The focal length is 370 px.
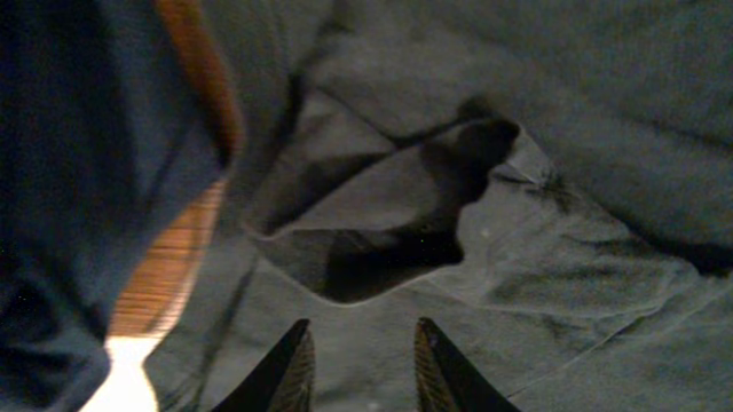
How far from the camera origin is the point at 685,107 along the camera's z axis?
12.5cm

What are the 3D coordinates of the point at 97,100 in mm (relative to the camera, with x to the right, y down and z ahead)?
(-78, -31, 106)

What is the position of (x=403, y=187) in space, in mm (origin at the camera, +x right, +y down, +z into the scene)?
(12, -7, 131)

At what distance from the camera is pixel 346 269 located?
0.140m

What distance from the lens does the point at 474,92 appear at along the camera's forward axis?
0.411 feet

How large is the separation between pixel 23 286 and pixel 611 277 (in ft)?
0.615

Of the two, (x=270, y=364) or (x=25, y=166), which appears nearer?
(x=270, y=364)

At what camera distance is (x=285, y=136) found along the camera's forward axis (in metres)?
0.128

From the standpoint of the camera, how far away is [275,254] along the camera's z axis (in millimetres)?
137

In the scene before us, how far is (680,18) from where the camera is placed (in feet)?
0.394

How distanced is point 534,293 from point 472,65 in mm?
86

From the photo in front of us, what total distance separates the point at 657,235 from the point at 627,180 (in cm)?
2.5

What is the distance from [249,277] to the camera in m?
0.141

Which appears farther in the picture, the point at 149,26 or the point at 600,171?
the point at 600,171

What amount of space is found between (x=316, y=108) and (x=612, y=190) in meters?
0.108

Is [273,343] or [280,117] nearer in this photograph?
[280,117]

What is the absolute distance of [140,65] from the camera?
10.9 cm

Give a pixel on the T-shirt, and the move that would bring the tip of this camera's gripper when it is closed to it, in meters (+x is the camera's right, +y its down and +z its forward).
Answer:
[517,263], offset (0.056, -0.013, 0.042)
